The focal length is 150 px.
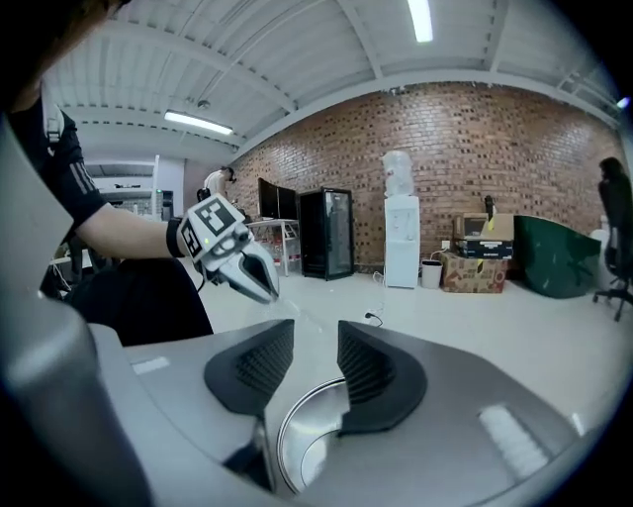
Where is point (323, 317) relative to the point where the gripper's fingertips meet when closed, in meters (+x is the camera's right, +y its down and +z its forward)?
(0.059, 0.424, 0.882)

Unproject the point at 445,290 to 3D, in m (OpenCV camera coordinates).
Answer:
(1.180, 0.380, 1.088)

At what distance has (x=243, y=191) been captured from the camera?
10.130 ft

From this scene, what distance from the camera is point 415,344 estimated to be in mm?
63

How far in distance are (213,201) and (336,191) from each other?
5.487ft

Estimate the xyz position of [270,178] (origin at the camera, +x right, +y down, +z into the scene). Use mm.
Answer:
(-863, -1321, 2585)

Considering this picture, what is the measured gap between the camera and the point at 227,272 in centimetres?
21.1

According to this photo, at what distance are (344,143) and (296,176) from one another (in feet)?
3.008

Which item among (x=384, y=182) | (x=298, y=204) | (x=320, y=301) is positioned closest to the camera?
(x=320, y=301)

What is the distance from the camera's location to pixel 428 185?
1.362 meters

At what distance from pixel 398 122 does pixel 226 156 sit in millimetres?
3552

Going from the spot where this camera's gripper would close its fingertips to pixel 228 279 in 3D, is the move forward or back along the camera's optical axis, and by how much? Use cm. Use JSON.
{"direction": "forward", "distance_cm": 10.6}

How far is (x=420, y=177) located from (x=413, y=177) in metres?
0.079

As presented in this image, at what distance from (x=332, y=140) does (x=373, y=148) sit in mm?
611

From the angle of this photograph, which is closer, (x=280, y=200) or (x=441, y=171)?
(x=441, y=171)

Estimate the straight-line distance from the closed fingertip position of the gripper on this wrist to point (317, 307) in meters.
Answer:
1.110

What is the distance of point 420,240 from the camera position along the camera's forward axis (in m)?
1.512

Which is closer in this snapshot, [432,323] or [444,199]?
[432,323]

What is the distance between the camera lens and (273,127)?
231.7 cm

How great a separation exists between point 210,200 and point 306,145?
244.9 centimetres

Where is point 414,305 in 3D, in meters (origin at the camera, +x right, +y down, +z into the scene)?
(0.751, 0.430, 0.980)

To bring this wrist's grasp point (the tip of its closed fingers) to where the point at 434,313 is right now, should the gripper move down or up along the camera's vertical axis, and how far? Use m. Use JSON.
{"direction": "down", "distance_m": 0.393}

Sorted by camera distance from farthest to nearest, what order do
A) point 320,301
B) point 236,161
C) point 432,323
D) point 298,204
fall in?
1. point 236,161
2. point 298,204
3. point 320,301
4. point 432,323

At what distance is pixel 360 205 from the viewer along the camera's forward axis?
6.013ft

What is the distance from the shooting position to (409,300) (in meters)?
1.068

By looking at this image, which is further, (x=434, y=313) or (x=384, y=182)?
(x=384, y=182)

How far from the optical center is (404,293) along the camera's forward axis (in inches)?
47.37
